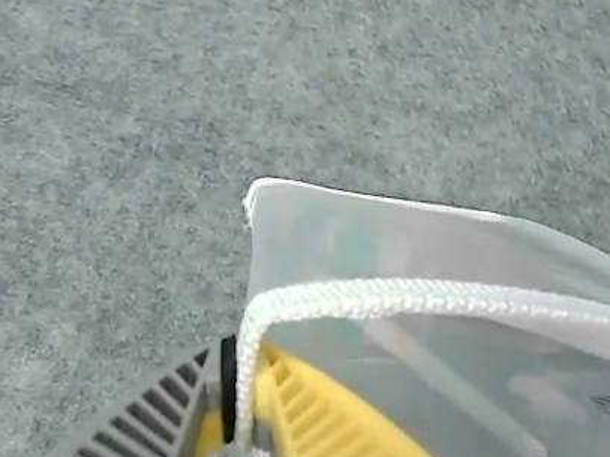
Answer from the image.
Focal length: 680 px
<question>nearer the camera? the spot at 179,209 or the spot at 477,50</question>
<answer>The spot at 179,209</answer>
<question>Which of these is closer to the viewer: the spot at 269,379 or the spot at 318,38?</question>
<answer>The spot at 269,379</answer>
<question>Kindly provide the distance between the spot at 477,50 and the spot at 269,379.</question>
<answer>27.6 cm</answer>
<question>Given the spot at 54,346 and the spot at 607,218, return the one closer to the camera.</question>
<answer>The spot at 54,346</answer>
<question>How far do you reckon the spot at 607,218 is from the spot at 276,83?</question>
<answer>18.3 cm</answer>
<question>How much distance separates the camera from the spot at 276,83?</question>
<answer>32.9 cm</answer>
